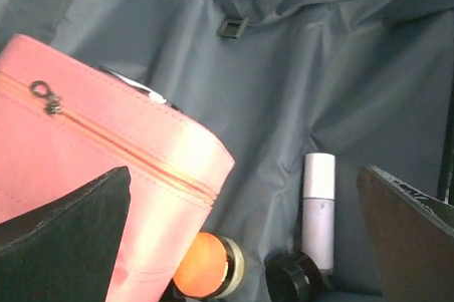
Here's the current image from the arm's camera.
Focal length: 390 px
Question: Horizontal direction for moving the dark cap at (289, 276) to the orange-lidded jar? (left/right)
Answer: left

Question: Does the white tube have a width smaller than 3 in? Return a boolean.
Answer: true

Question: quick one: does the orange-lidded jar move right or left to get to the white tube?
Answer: right

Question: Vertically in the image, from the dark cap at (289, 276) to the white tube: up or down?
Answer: up

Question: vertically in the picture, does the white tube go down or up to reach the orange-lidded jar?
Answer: down

